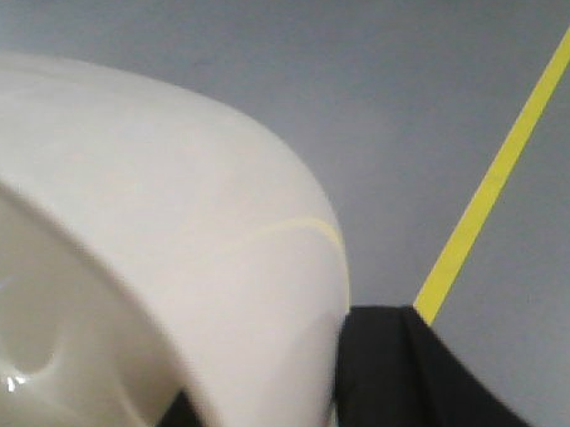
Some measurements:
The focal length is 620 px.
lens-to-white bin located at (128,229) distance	3.7in
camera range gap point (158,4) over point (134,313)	88.7in
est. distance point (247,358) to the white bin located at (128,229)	1.0in
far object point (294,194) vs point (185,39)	point (185,39)
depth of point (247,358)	3.7in
